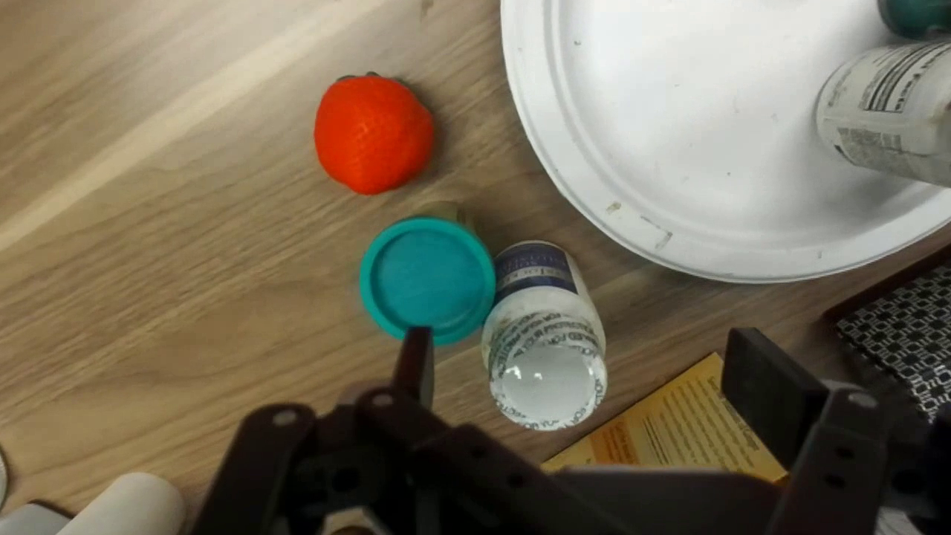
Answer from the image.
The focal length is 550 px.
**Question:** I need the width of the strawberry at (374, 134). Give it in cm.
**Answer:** 4.6 centimetres

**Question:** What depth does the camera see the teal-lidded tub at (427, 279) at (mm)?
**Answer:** 206 millimetres

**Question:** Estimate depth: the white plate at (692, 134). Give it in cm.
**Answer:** 23.0 centimetres

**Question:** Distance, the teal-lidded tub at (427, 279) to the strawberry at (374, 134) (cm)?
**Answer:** 5.6 centimetres

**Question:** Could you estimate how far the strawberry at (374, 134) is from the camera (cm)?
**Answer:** 19.5 centimetres

